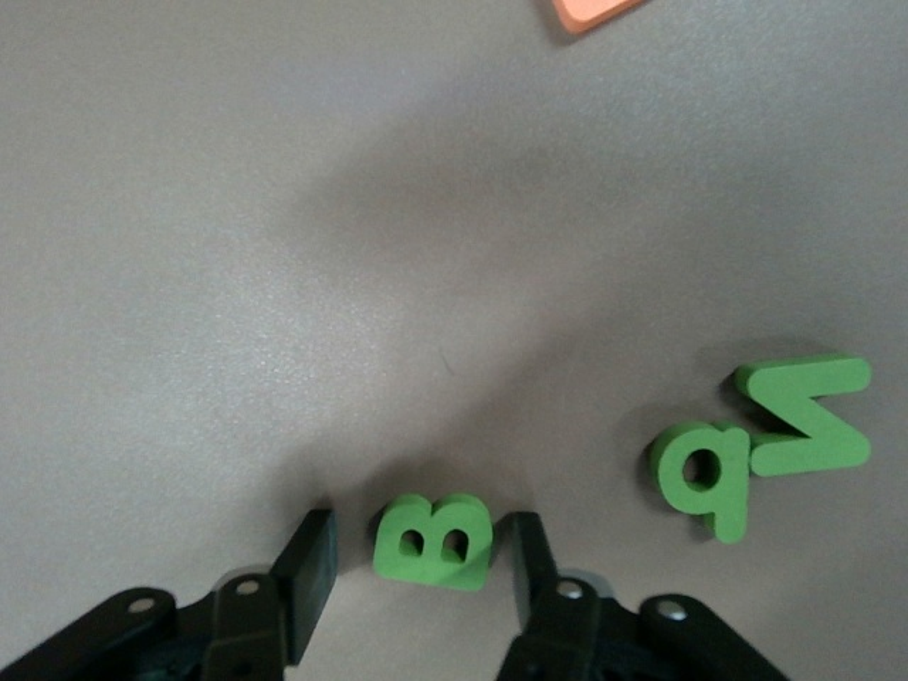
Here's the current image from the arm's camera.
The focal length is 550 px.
Quick one: is the green letter seen at column 436, row 545 under 2 cm wide?
=> no
What's the range from the camera to the green letter seen at column 436, row 545?
=> 15 cm
